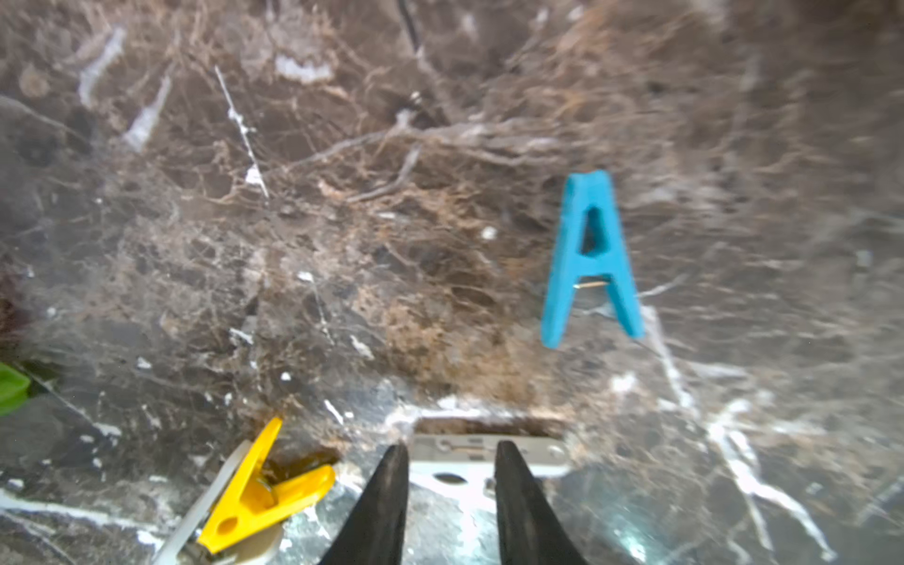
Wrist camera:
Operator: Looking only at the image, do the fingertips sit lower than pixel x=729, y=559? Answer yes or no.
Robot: No.
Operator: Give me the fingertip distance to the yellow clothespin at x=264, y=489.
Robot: Distance from the claw tips to the yellow clothespin at x=264, y=489 is estimated at 7.9cm.
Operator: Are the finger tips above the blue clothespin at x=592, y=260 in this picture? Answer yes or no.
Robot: No.
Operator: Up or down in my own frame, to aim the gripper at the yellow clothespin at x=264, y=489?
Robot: In gripper coordinates, the vertical direction toward the yellow clothespin at x=264, y=489 is down.
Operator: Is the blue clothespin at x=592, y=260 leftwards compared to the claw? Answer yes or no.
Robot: no
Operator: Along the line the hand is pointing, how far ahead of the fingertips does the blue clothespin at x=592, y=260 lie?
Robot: The approach-axis offset between the TCP and the blue clothespin at x=592, y=260 is 2.2cm.
